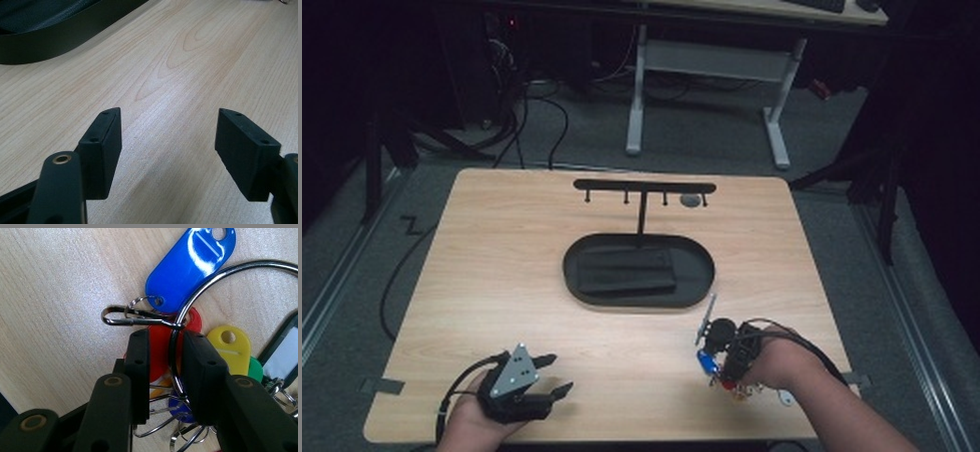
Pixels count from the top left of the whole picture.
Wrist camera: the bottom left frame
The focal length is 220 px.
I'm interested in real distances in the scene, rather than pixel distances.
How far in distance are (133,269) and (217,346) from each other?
0.053m

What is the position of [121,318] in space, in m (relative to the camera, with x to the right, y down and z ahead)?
(-0.014, -0.011, 0.106)

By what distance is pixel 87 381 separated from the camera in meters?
0.121

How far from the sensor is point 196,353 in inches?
3.04

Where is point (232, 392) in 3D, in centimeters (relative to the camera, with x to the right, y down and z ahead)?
(2.5, 1.6, 6.5)

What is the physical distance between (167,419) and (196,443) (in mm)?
26

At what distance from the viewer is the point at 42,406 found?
12.8 cm

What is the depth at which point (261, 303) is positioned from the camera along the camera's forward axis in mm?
103

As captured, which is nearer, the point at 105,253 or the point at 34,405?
the point at 105,253

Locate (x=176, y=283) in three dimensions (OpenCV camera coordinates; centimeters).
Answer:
(1.2, -2.4, 9.4)

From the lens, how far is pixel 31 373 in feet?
0.394

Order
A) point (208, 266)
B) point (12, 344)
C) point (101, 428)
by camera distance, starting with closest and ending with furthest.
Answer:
point (101, 428) → point (208, 266) → point (12, 344)

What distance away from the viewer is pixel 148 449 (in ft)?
0.449

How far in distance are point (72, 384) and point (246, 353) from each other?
0.092 metres

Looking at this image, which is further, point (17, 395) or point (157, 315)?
point (17, 395)

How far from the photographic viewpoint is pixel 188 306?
9.6cm

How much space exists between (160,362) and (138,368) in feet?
0.086

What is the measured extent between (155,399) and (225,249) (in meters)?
0.081

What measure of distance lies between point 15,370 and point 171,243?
4.15 inches

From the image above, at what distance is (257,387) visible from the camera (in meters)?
0.067

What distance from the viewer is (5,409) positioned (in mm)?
174

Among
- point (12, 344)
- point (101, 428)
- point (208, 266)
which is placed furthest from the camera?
point (12, 344)
